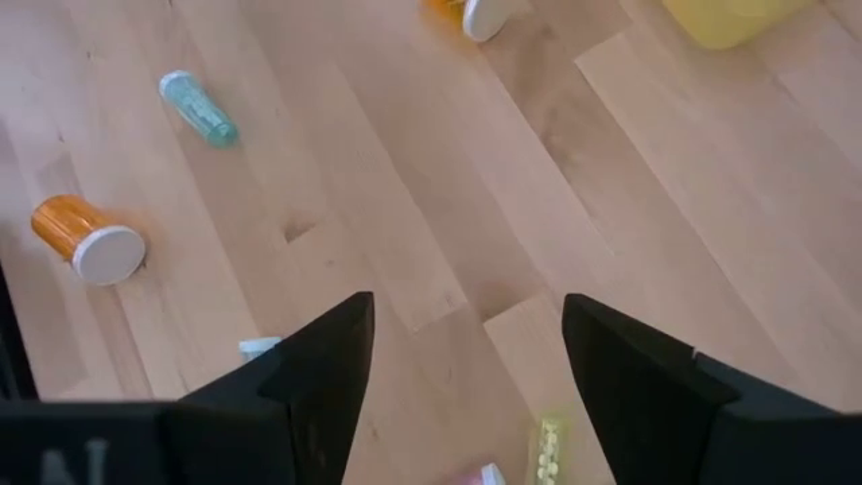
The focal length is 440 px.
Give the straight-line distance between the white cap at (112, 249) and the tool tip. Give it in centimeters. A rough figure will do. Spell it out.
Thirty-one centimetres
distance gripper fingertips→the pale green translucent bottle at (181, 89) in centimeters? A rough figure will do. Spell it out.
Thirty-three centimetres
